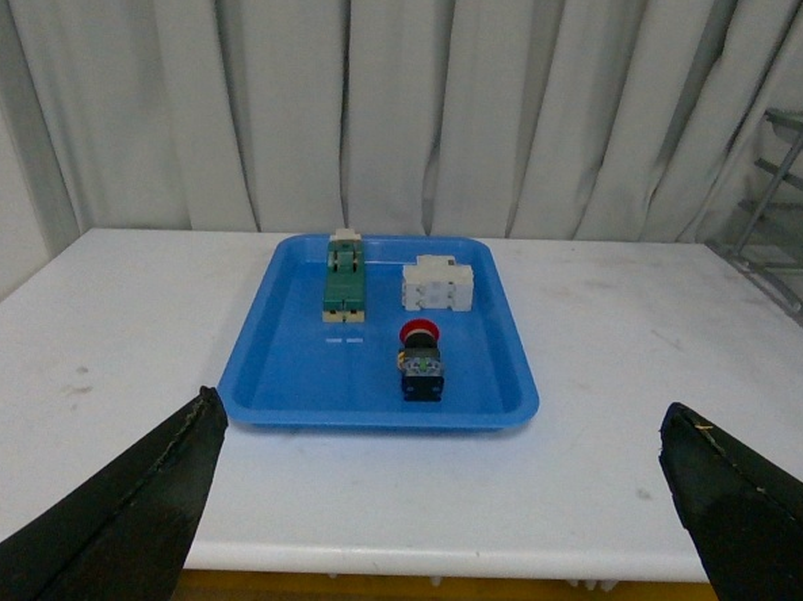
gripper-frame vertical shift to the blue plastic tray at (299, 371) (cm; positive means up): -25.9
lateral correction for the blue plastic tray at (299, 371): left
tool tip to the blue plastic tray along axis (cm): 32.6
